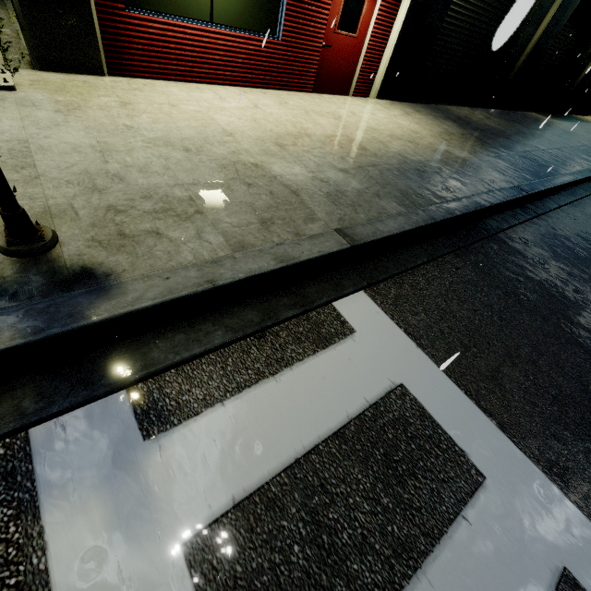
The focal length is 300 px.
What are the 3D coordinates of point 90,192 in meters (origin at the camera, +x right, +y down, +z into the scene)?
(-2.00, -1.01, 2.89)

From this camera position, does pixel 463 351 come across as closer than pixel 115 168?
Yes

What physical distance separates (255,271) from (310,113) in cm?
533

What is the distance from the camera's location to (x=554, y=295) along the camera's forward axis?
4.03 m

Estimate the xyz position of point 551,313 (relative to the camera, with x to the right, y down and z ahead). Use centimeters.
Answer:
(322, 23, 371)

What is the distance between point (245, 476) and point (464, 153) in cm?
799

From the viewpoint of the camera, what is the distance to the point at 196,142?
4160 mm

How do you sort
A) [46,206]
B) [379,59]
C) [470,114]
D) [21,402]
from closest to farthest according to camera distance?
1. [21,402]
2. [46,206]
3. [379,59]
4. [470,114]

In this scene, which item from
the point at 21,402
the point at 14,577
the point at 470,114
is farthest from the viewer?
the point at 470,114

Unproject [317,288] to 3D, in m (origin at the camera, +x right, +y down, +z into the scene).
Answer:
(0.22, -0.07, 2.97)

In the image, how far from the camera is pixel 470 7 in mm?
9203

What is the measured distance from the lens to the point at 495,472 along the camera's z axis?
2.16m

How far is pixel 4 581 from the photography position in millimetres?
1324

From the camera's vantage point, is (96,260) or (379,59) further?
(379,59)

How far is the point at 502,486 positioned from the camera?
2107mm

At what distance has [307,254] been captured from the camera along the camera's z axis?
2.95m

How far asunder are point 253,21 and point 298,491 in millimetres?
8105

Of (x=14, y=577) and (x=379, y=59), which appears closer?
(x=14, y=577)

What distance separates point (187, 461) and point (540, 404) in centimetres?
301

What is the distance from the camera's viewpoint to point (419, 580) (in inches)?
64.9

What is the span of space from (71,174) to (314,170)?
299 cm

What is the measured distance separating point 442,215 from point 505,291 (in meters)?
1.33

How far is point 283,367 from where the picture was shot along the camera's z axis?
2.36 metres
